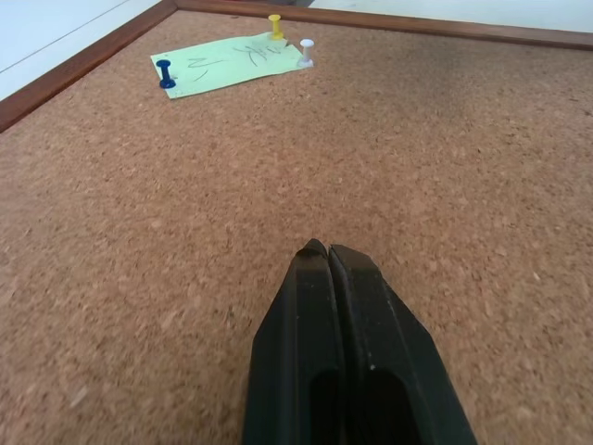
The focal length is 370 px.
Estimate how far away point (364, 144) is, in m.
0.146
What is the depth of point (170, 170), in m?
0.139
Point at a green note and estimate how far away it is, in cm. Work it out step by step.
Pixel: (219, 64)
Edge pixels: (170, 75), (294, 47)
Apparent size = √((294 − 170)² + (75 − 47)²) = 127 px
Physical size ≈ 7.0 cm
Distance = focal length × physical size ÷ apparent size = 370 × 7.0 ÷ 127 = 20.4 cm
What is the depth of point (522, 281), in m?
0.103
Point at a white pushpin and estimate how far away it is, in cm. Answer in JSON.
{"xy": [306, 62], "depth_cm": 19.3}
